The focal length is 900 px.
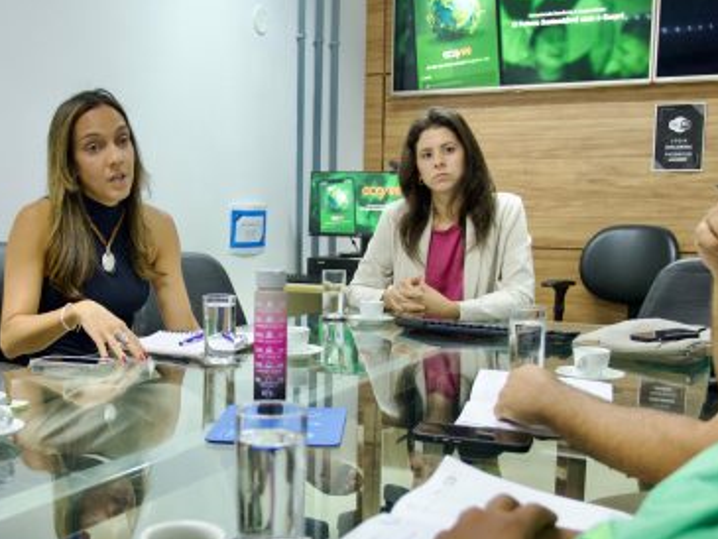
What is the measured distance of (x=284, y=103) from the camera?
4.93 meters

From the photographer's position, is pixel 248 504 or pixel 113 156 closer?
pixel 248 504

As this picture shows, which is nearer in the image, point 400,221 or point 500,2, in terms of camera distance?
point 400,221

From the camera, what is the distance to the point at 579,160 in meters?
5.04

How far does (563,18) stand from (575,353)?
11.4ft

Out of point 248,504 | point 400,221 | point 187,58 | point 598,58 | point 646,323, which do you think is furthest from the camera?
point 598,58

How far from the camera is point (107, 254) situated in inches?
103

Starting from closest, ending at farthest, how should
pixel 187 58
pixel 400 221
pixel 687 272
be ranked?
pixel 687 272, pixel 400 221, pixel 187 58

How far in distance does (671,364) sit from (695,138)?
303 cm

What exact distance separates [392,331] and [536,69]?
303cm

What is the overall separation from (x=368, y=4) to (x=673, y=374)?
4.10 m

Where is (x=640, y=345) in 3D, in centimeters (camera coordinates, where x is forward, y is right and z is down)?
(210, 63, 18)

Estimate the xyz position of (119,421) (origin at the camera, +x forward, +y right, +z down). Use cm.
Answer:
(149, -41, 26)

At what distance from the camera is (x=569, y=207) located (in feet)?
16.6

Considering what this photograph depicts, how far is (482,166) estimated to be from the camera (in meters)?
3.34

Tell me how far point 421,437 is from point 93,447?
0.51 metres

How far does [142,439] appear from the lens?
138 cm

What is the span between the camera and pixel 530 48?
5.10 meters

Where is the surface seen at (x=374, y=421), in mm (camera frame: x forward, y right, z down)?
(1524, 26, 261)

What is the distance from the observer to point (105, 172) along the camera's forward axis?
2.54 meters

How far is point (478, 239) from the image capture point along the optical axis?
3268mm

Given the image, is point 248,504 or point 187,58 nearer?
point 248,504

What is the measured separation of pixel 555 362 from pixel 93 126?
4.67ft
